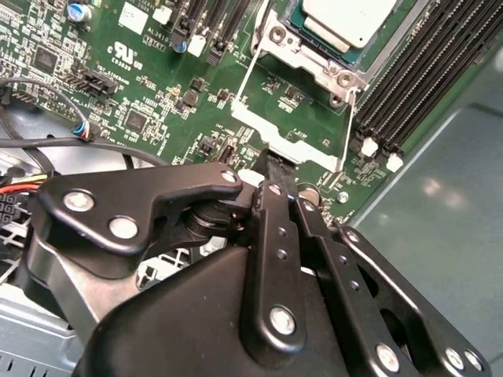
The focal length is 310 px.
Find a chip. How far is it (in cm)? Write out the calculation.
Location: (45, 59)
Edges: (41, 68), (49, 50)
Size in the image = √((49 − 41)² + (68 − 50)²) = 20 px
Physical size ≈ 1.1 cm
Distance from the camera = focal length × physical size ÷ size in the image = 310 × 1.1 ÷ 20 = 17.1 cm
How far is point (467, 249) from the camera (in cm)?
14.2
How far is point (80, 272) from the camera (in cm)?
6.7
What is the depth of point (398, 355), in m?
0.07
